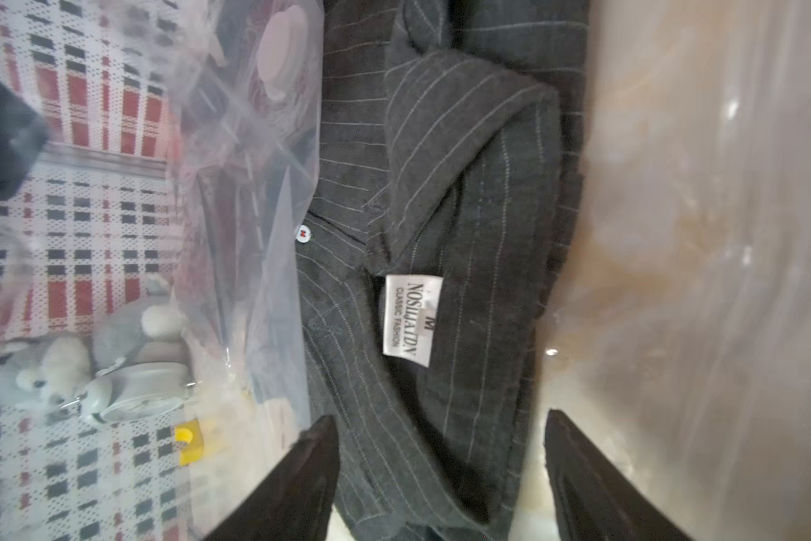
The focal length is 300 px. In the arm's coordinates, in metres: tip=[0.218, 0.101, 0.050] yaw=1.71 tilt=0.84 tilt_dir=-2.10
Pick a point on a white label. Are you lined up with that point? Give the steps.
White label: at (406, 320)
Where the gripper would land if lowered vertically: (494, 405)
Error right in the image ≈ -0.039 m
Error up in the image ≈ 0.029 m
Image right, in the arm's axes = (cos(yaw), sin(yaw)) = (cos(1.71), sin(1.71)) = (-0.139, 0.990)
Image up, in the arm's axes = (-sin(yaw), cos(yaw)) = (-0.990, -0.139)
Move = error right · image right + error up · image up = -0.039 · (-0.139, 0.990) + 0.029 · (-0.990, -0.139) = (-0.023, -0.043) m
Target = tip + move = (0.218, 0.101) + (-0.023, -0.043) = (0.195, 0.058) m
Distance to move = √((-0.023)² + (-0.043)²) = 0.049 m
Lined up (within 0.02 m)? 0.049 ≥ 0.02, so no
